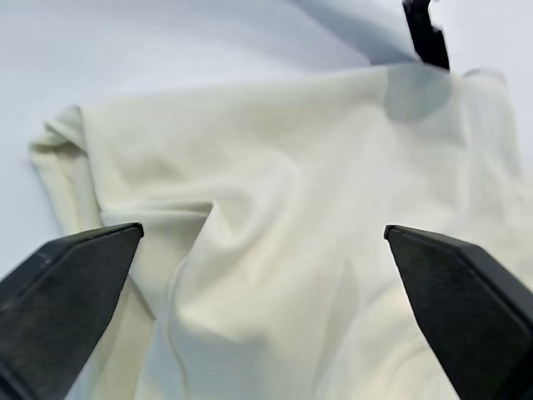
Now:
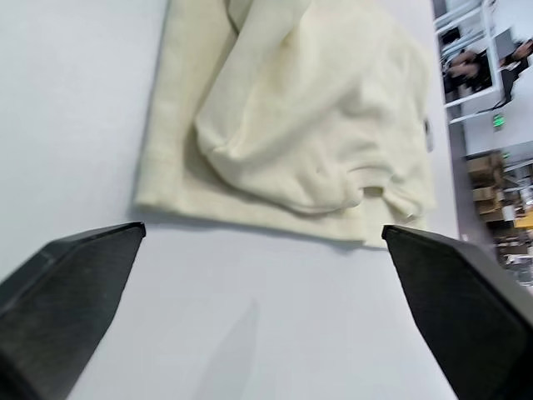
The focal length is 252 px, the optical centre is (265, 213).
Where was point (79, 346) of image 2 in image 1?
on the gripper
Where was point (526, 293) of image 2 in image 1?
on the gripper
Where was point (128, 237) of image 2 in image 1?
on the gripper
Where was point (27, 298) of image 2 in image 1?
on the gripper
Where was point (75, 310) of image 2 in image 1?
on the gripper
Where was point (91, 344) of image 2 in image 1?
on the gripper
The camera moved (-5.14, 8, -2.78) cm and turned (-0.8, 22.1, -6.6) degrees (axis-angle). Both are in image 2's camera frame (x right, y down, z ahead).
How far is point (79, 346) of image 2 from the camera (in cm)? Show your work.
Same point in image 1: it moves with the camera, so can't triangulate
Depth by eye: about 6.4 cm
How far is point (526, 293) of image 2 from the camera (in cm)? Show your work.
Same point in image 1: it moves with the camera, so can't triangulate
Depth by eye: about 5.2 cm
